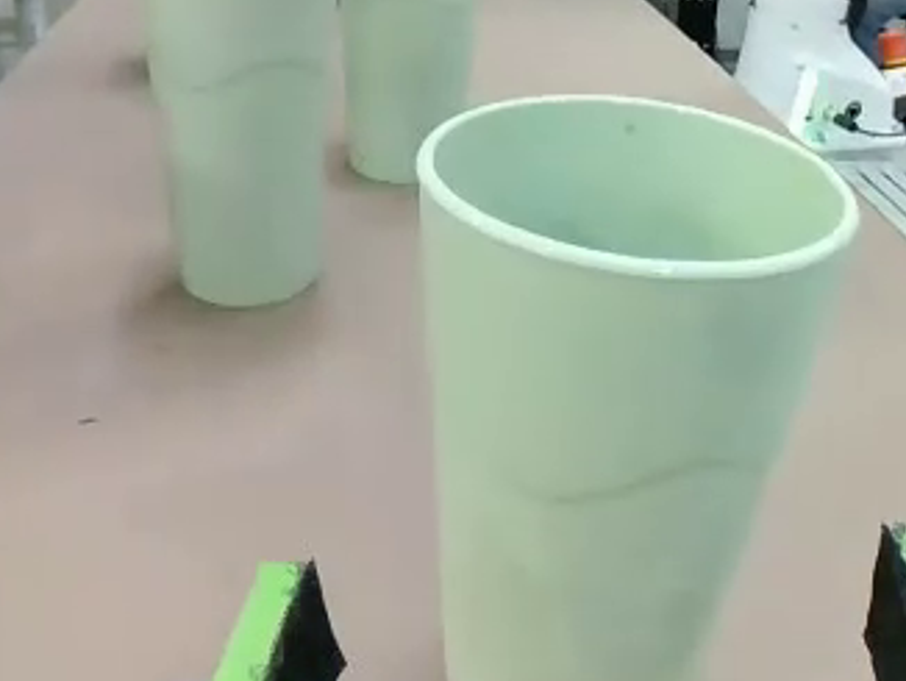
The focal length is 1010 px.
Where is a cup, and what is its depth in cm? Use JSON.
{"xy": [662, 418], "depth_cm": 17.7}
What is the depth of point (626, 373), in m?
0.172
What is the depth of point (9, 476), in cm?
32.7
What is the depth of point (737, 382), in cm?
17.7
